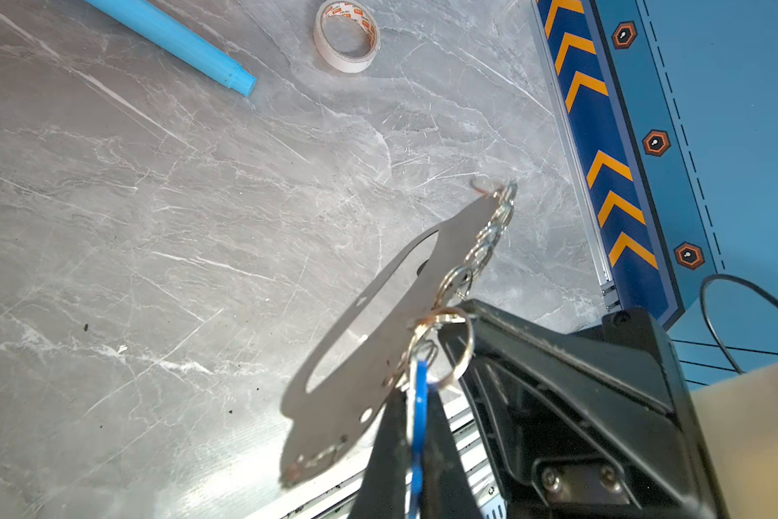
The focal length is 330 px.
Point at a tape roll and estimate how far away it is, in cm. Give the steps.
Pixel: (341, 6)
Endpoints: (330, 65), (361, 4)
Size in pixels = √((361 - 330)² + (65 - 4)²) = 68 px
Actual size ≈ 10.3 cm
Depth = focal length × actual size / size in pixels = 330 × 10.3 / 68 = 50.0 cm
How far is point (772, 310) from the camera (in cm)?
51.7
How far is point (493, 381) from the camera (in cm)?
12.4
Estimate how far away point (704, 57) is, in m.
0.532
